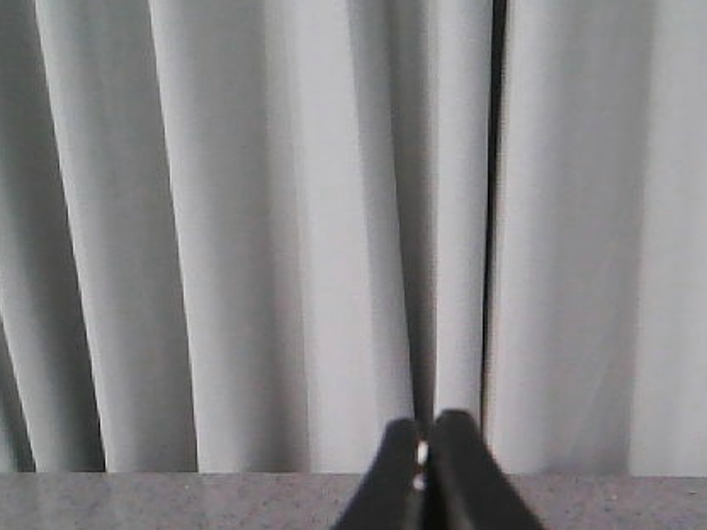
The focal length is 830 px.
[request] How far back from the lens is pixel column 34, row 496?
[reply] 709 millimetres
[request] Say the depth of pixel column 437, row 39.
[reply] 605 millimetres
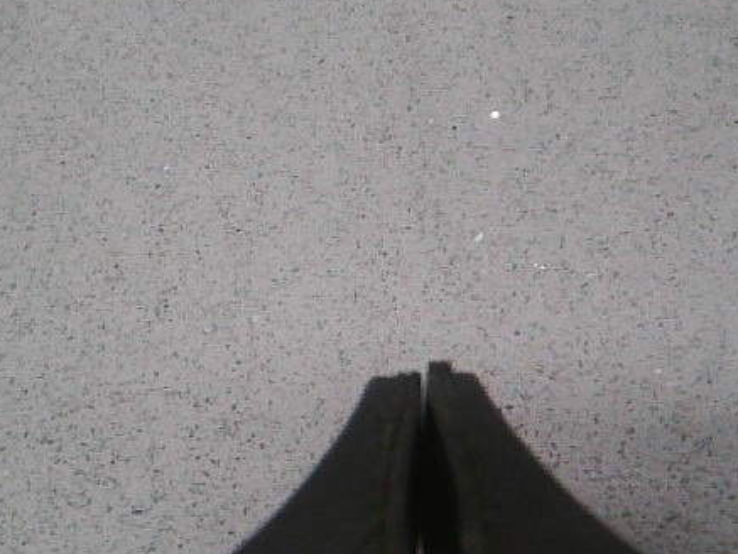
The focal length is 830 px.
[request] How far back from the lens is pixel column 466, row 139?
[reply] 439 millimetres
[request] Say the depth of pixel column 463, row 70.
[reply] 458 millimetres
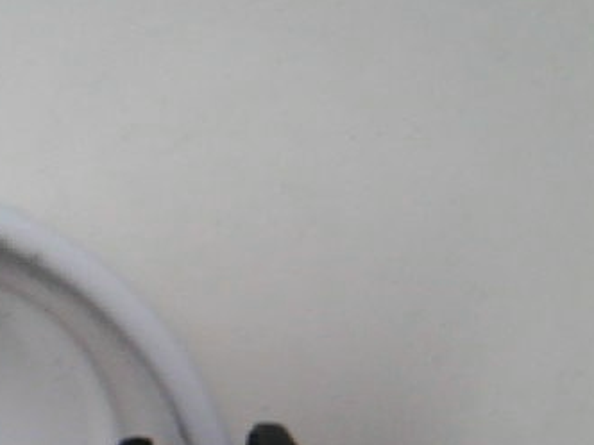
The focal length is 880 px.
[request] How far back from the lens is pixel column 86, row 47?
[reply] 193 millimetres
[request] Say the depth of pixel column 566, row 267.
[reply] 222 millimetres
